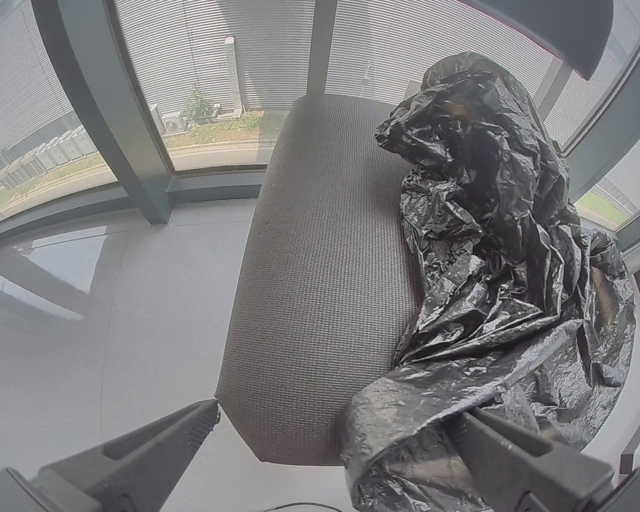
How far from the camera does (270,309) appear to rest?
121 mm

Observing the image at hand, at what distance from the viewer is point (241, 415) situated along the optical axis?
0.096 m

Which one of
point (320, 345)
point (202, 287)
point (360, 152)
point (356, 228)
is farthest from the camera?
point (202, 287)

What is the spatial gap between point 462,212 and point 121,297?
76.6 cm

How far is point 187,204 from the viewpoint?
69.5 cm

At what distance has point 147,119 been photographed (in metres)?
0.475

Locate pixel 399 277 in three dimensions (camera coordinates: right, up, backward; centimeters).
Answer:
(4.8, -1.2, -13.5)

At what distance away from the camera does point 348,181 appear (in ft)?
0.576

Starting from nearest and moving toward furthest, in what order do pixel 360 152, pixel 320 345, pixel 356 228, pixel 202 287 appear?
pixel 320 345 < pixel 356 228 < pixel 360 152 < pixel 202 287

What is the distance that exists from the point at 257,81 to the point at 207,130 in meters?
0.204

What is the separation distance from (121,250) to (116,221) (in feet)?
0.465

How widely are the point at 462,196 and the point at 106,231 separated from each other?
3.109 feet

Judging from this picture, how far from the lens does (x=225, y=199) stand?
0.713 m

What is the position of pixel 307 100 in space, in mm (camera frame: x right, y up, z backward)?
(-15, 191, -258)

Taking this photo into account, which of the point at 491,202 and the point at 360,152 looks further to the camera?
the point at 360,152

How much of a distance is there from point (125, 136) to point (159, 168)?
0.174 meters

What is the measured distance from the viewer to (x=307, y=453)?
0.090 m

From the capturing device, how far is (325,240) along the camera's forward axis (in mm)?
145

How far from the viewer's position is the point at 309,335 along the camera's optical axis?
0.114m

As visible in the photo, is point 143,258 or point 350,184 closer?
point 350,184

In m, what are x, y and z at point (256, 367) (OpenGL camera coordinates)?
(-0.033, -0.056, -0.106)

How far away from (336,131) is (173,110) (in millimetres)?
554

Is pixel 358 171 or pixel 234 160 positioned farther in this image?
pixel 234 160
